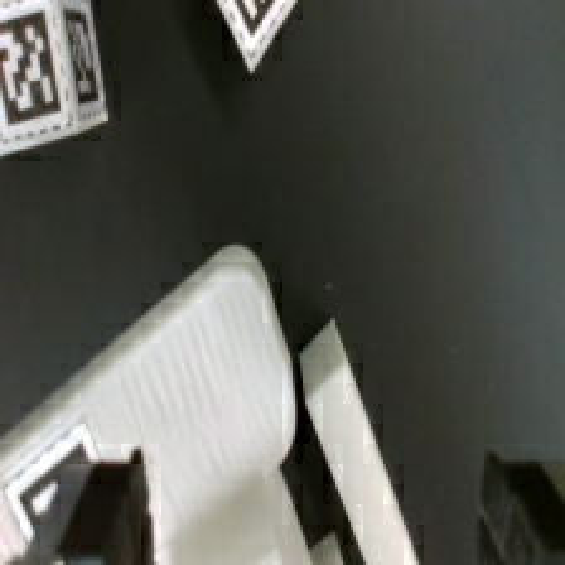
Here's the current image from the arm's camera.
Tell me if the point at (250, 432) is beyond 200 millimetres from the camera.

no

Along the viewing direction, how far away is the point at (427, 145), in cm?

18.6 centimetres

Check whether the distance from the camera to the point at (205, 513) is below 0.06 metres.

no

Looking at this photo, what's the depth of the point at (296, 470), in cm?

21.0 centimetres

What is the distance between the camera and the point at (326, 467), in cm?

21.1 centimetres

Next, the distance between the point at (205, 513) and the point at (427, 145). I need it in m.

0.136 metres

